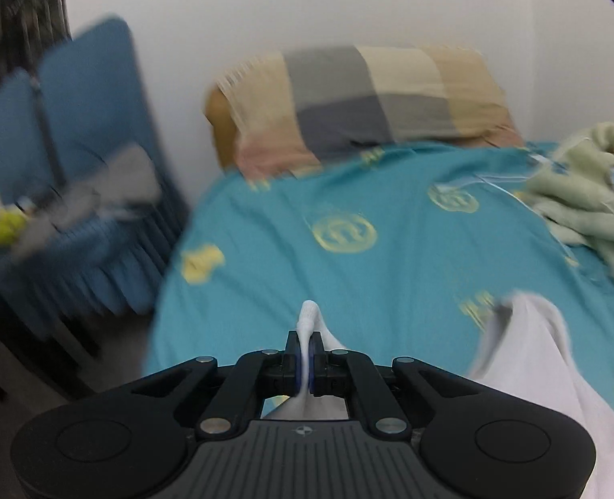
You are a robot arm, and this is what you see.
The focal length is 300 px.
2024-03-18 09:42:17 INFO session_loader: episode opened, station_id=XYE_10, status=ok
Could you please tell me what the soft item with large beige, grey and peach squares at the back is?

A checked pillow or cushion

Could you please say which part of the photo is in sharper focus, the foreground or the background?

The foreground; the background is blurry

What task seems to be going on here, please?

The gripper seems to be pinching and lifting a piece of white cloth.

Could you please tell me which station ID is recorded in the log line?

The station ID recorded in the log line is XYE_10.

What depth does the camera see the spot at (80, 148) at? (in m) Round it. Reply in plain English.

It's about 0.68 m away.

